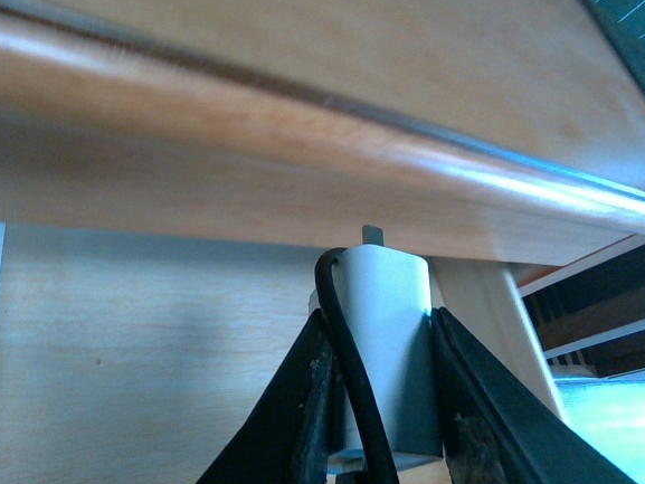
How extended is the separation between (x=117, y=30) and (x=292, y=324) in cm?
24.8

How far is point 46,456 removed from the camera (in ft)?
0.67

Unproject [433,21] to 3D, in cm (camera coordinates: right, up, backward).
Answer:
(4.4, 8.7, -17.4)

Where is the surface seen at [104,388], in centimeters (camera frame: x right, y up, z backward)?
(-11.2, -7.5, -23.0)

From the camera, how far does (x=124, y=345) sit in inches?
9.73

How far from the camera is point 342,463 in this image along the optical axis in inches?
3.27

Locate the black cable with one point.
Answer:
(353, 392)

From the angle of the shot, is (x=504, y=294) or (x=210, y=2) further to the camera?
(x=504, y=294)

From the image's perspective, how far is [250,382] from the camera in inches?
10.88

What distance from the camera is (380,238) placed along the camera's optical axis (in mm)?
107

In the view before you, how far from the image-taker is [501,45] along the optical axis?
0.690ft

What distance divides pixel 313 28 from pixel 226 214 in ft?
0.24

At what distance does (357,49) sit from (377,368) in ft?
0.30

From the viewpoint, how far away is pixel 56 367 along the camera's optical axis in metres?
0.22

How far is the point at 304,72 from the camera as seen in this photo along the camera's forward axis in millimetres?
111

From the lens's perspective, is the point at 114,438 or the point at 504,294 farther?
the point at 504,294

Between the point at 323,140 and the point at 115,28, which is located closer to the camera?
the point at 115,28

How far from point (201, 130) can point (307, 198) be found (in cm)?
6.0

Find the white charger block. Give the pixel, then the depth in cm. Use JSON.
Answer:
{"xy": [387, 338], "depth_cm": 8.7}
